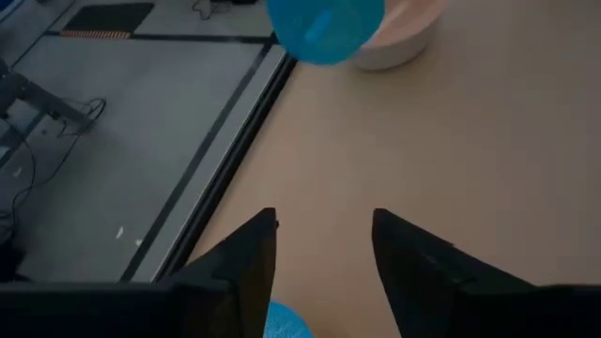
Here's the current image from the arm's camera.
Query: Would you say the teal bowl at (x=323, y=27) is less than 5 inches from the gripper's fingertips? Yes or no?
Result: no
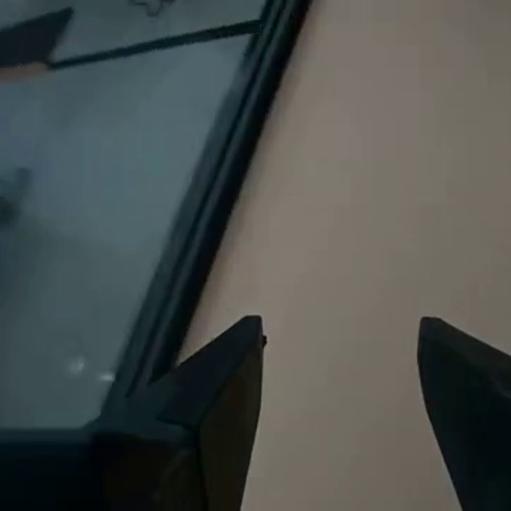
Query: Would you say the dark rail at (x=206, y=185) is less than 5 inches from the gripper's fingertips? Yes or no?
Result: no
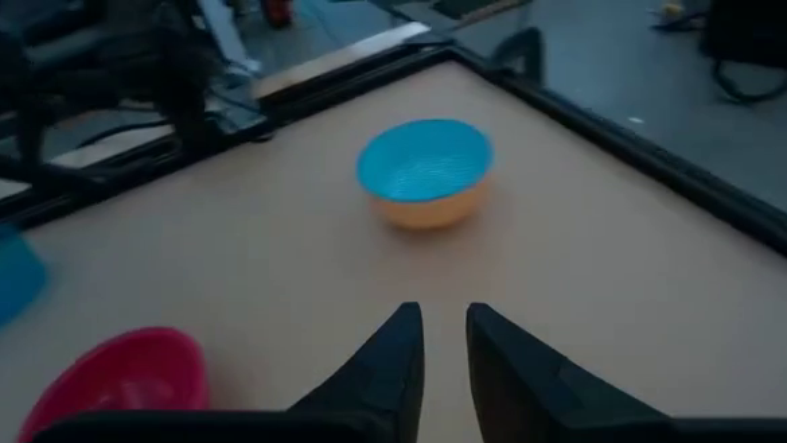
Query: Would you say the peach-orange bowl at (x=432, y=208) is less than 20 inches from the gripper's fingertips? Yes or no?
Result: yes
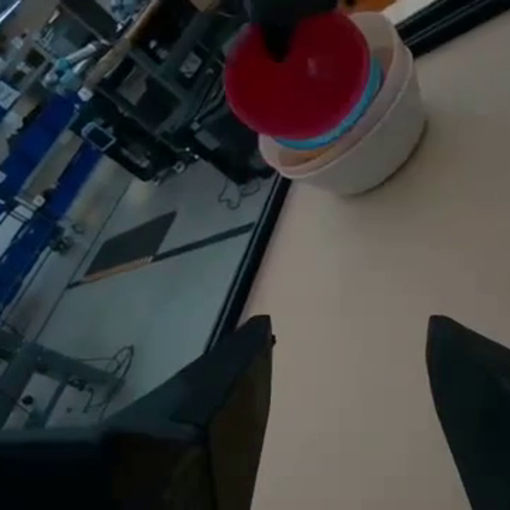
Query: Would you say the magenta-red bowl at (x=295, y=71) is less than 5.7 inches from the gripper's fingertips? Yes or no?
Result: no
